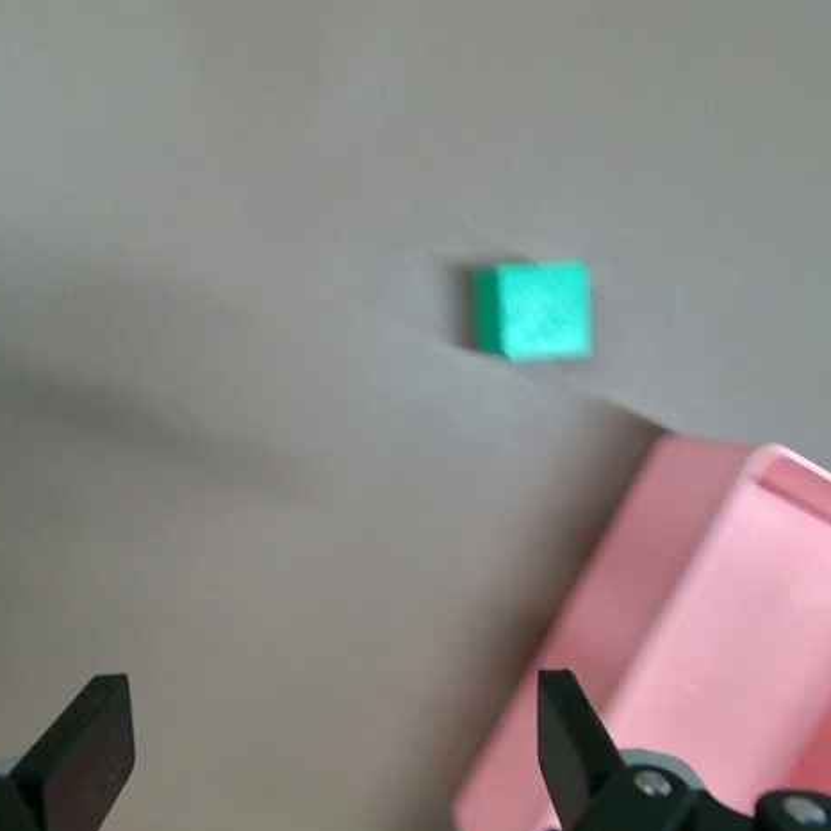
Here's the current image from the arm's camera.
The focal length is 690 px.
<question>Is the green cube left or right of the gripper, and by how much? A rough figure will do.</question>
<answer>Right: 9cm</answer>
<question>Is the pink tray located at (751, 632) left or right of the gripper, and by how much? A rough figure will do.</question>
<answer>Right: 27cm</answer>
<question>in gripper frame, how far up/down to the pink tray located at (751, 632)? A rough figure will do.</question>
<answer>Down: 12cm</answer>
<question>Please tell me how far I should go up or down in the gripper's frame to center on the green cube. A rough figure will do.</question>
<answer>Up: 10cm</answer>
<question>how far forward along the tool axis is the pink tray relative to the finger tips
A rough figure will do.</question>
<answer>30cm</answer>
